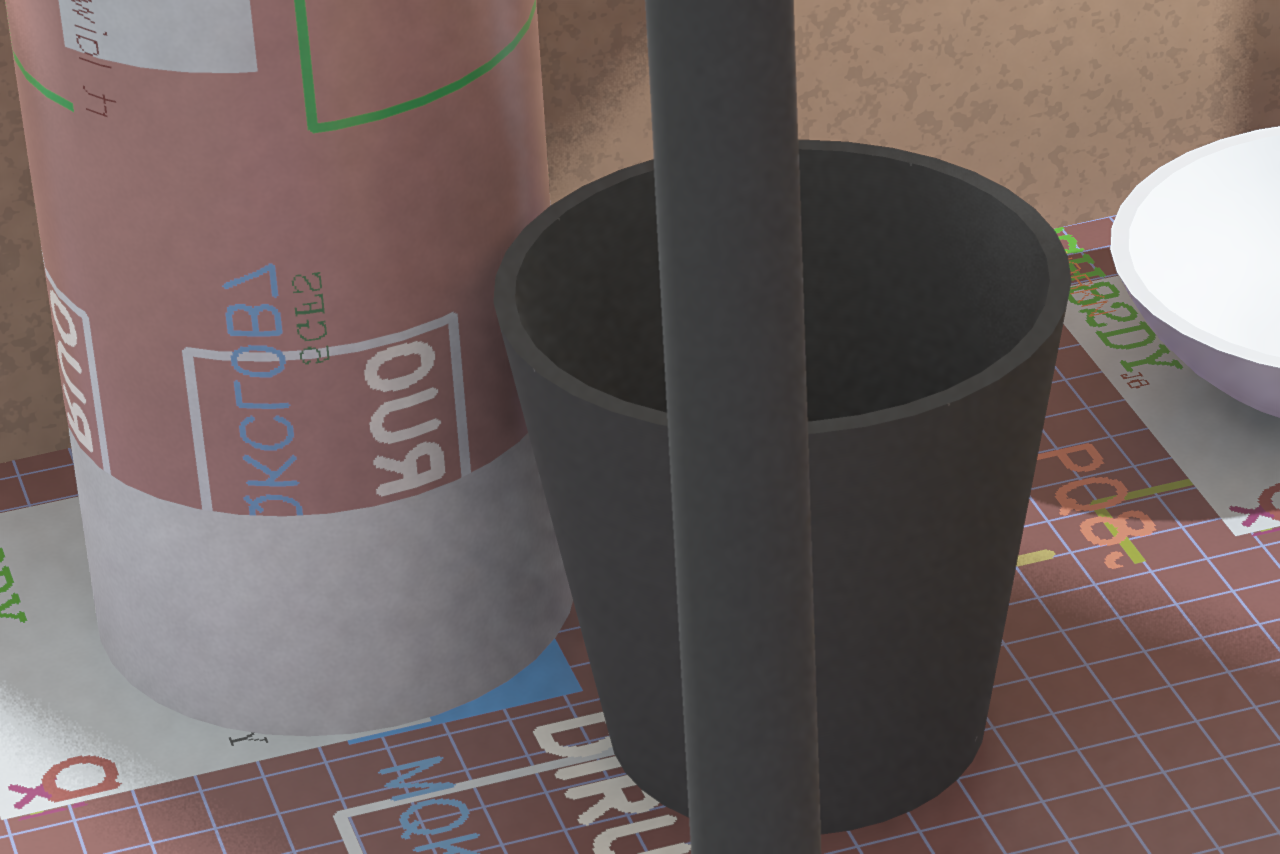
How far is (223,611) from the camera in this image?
2.006 ft

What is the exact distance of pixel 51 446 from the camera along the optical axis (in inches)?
27.22

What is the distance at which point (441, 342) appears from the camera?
0.592 metres

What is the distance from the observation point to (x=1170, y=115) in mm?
734

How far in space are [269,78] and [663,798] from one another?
122 millimetres

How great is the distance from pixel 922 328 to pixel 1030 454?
4.3 cm

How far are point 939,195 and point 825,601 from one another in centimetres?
7.2

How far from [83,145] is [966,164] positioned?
0.200 meters

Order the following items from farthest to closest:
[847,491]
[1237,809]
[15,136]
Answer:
[15,136] → [1237,809] → [847,491]

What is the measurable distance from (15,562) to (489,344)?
0.353 feet

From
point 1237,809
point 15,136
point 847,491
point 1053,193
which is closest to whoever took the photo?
point 847,491

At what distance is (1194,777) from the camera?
602 millimetres

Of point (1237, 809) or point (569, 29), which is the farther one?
point (569, 29)

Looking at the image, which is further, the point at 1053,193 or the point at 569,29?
the point at 1053,193

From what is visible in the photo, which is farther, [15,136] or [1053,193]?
[1053,193]

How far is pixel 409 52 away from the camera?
566 millimetres

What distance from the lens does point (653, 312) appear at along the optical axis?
0.613 m

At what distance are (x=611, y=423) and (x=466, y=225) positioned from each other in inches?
1.93

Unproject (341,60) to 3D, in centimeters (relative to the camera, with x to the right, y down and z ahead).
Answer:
(-4.1, -5.0, 56.2)

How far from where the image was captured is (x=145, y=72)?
0.563 m

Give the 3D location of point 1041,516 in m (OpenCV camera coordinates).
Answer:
(0.064, 0.014, 0.661)

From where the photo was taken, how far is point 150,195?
57.5cm

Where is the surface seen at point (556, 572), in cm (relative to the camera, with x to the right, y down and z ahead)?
(-1.3, 2.2, 63.6)
